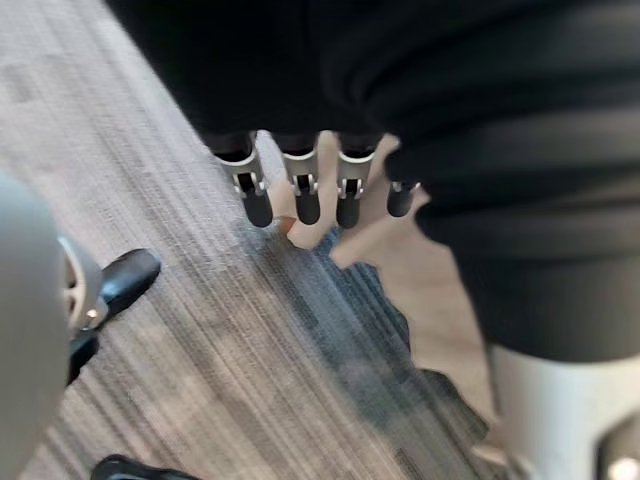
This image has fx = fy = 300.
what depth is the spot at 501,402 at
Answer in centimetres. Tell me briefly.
7.2 cm.

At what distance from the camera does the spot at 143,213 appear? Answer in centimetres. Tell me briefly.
53.8 cm, roughly.

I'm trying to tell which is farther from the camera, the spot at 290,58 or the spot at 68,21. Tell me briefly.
The spot at 68,21 is more distant.

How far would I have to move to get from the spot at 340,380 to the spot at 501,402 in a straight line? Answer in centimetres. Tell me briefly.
Approximately 57.7 cm.

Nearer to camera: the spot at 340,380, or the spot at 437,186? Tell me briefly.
Closer: the spot at 437,186

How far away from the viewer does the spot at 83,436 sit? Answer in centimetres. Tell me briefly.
Around 46.4 cm.

